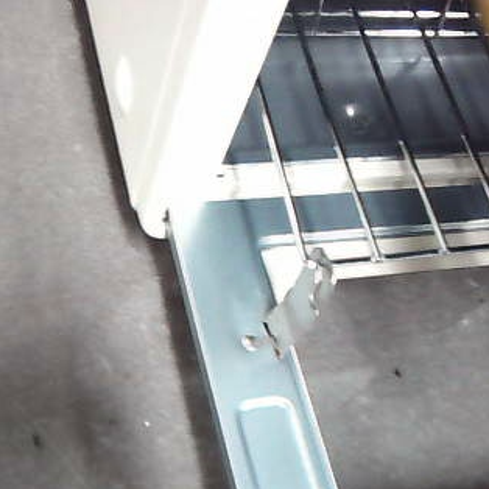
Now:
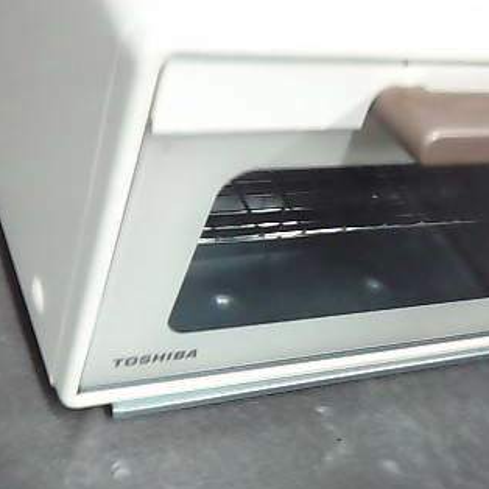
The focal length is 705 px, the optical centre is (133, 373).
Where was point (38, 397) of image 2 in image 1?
[115, 224]
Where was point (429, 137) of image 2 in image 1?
out of view
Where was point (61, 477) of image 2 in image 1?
[137, 320]
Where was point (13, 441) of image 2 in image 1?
[82, 273]
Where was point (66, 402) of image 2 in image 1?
[148, 231]
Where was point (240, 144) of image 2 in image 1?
out of view
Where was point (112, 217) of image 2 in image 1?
out of view
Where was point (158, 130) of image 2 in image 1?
out of view
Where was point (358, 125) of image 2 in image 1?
out of view
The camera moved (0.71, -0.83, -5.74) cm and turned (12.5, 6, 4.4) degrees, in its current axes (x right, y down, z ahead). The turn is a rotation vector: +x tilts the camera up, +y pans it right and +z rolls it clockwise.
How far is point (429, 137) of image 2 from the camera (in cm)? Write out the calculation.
Match in image 1: out of view, so can't triangulate
Estimated depth ~ 20.8 cm
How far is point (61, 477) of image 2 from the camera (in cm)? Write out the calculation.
Match in image 1: (137, 320)
Lens distortion: small
With the camera's turn undone = (137, 320) rotated by (-12.5, -6, -4.4) degrees = (64, 477)
Parallax in x = 64 - 61 = 3 px, too small to triangulate
Estimated depth ~ 33.0 cm
